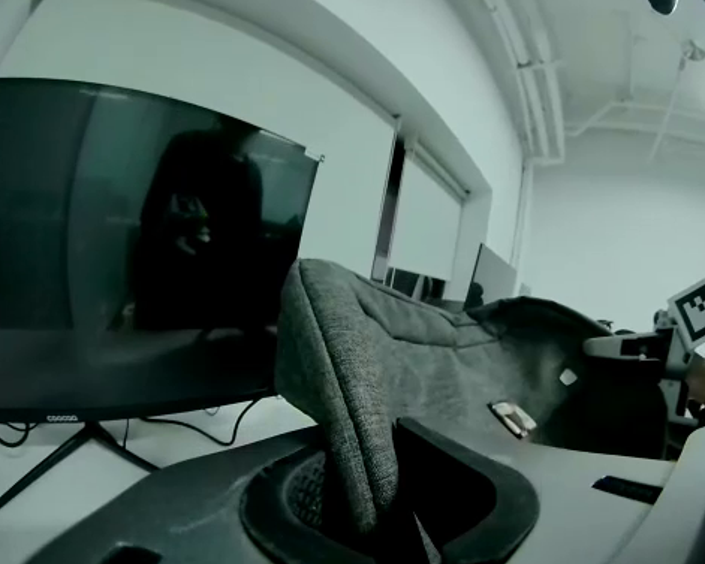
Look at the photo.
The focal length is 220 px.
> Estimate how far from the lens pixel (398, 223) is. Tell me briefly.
Pixel (398, 223) is at a depth of 102.4 centimeters.
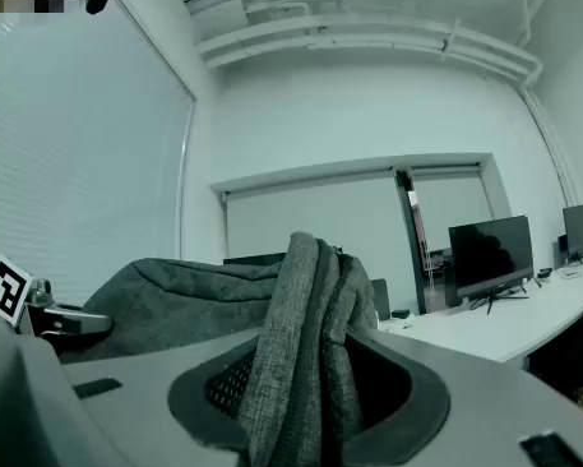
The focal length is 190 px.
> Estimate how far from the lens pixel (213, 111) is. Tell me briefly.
Pixel (213, 111) is at a depth of 140.9 centimeters.
